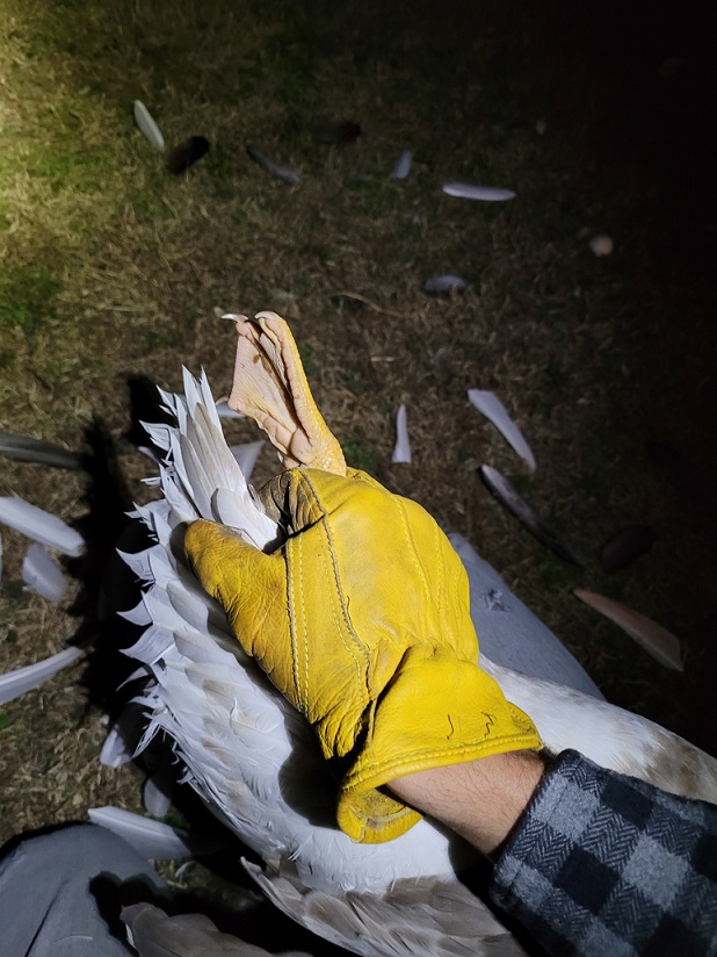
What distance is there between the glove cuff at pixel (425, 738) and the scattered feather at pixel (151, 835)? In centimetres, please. about 40.8 centimetres
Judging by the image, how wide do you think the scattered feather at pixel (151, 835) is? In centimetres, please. about 3.2 centimetres
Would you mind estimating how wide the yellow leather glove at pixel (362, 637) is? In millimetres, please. about 125 millimetres
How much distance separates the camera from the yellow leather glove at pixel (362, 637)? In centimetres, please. about 48.7 centimetres
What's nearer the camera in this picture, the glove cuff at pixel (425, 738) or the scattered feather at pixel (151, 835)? the glove cuff
